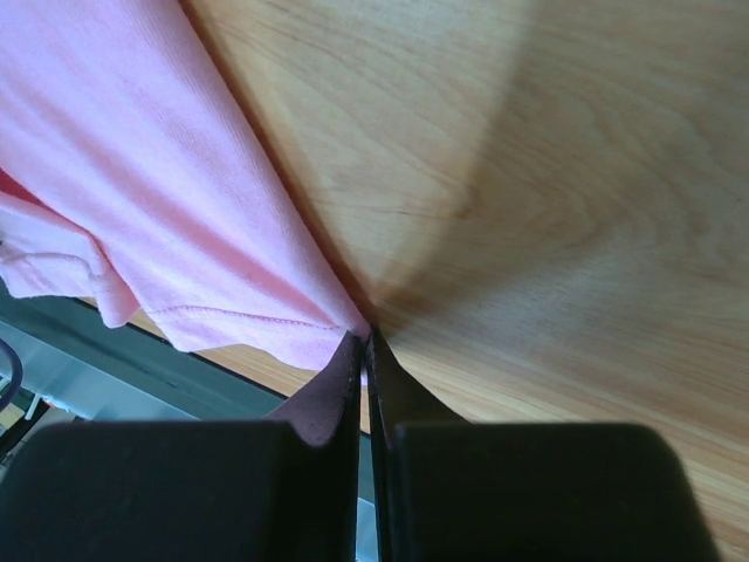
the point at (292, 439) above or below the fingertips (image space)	Below.
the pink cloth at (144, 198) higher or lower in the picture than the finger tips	Higher.
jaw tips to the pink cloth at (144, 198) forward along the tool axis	1.4 centimeters.
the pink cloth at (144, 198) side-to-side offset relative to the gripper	Left 6.0 centimeters.
